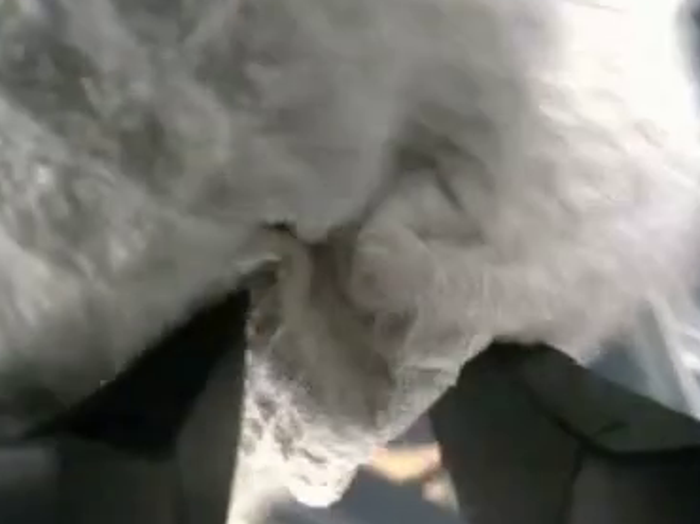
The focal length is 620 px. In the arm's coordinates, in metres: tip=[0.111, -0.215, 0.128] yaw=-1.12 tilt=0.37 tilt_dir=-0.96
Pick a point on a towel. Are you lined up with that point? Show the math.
Towel: pixel (322, 337)
Spot straight below the gripper: (329, 318)
Gap right in the picture ≈ -0.008 m
Gap up in the picture ≈ 0.005 m, after correcting for the viewing angle (in raw pixels, the point is below the landing spot)
Picture right, in the arm's axes = (cos(yaw), sin(yaw)) = (cos(-1.12), sin(-1.12)) = (0.436, -0.900)
Picture up, in the arm's axes = (-sin(yaw), cos(yaw)) = (0.900, 0.436)
Move = gap right × picture right + gap up × picture up = -0.008 × (0.436, -0.900) + 0.005 × (0.900, 0.436) = (0.001, 0.009) m
Target = tip + move = (0.111, -0.215) + (0.001, 0.009) = (0.112, -0.206) m
Length of the move = √(0.001² + 0.009²) = 0.009 m
Lined up (within 0.02 m)? 0.009 < 0.02, so yes
